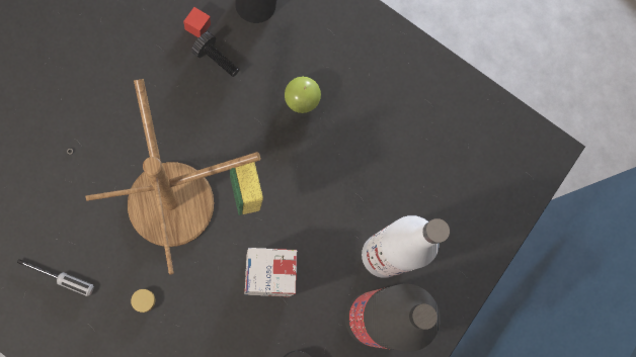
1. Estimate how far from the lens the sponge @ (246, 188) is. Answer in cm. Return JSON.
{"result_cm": 90.6}
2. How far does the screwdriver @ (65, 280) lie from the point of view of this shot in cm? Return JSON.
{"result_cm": 102.1}
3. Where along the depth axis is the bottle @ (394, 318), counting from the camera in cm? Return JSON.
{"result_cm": 83.2}
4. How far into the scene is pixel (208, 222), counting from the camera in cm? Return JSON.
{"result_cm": 108.0}
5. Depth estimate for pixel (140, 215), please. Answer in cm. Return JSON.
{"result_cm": 106.6}
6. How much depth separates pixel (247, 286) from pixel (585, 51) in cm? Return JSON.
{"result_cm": 133.4}
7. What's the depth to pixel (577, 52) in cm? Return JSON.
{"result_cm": 229.7}
